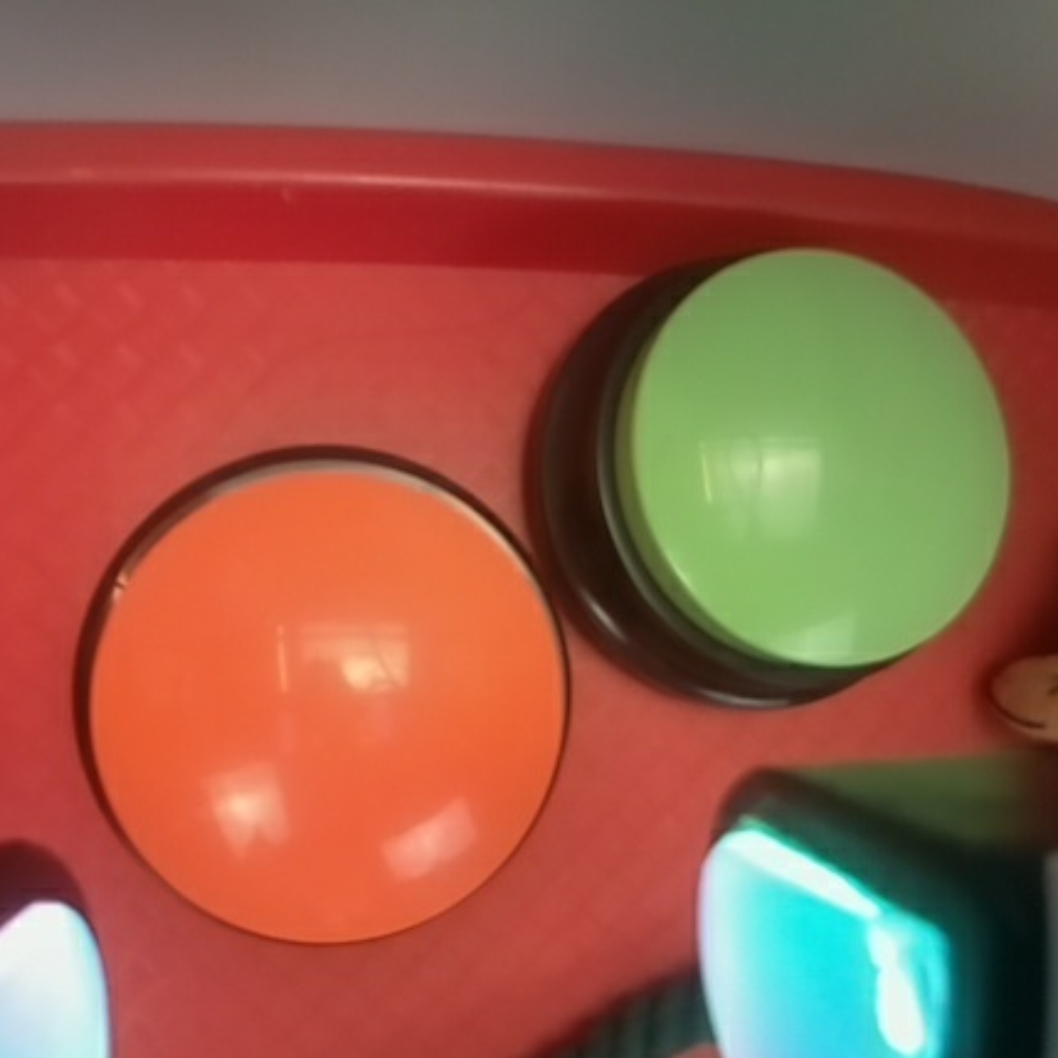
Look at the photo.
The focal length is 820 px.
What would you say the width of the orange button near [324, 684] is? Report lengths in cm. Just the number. 7.0
